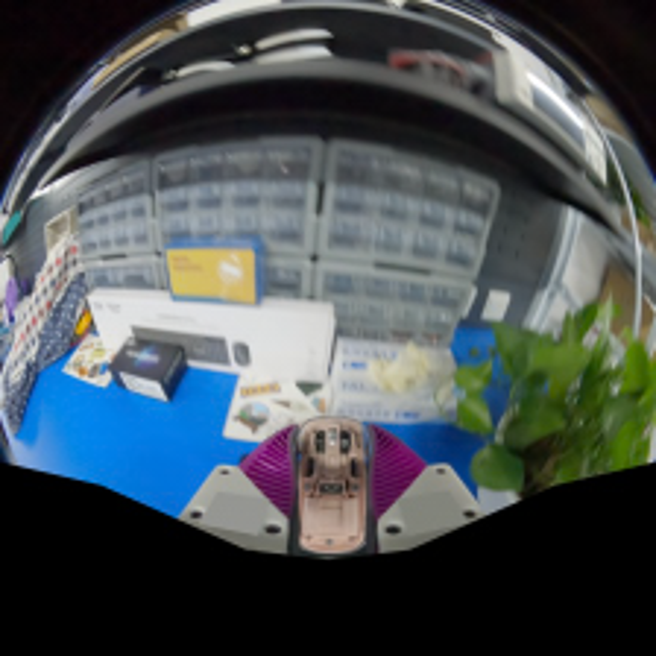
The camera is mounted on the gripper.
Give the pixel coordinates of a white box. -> x=250, y=341
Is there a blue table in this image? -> Yes
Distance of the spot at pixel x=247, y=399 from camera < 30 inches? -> Yes
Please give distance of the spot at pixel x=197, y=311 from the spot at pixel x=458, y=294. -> Estimated: 17.6 inches.
